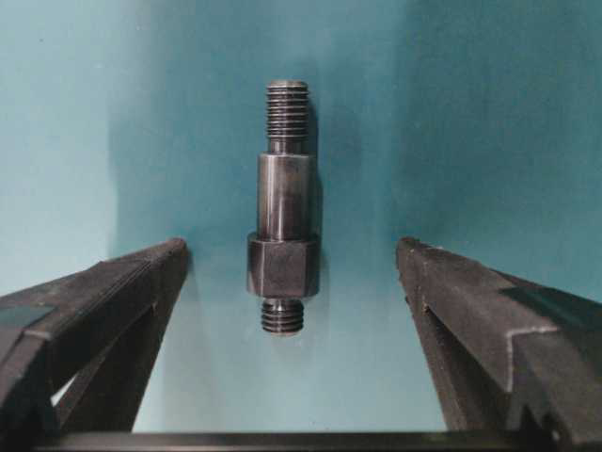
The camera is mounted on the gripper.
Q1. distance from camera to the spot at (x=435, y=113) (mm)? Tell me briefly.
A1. 160 mm.

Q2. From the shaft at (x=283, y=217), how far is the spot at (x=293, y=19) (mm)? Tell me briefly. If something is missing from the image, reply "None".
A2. That's roughly 50 mm.

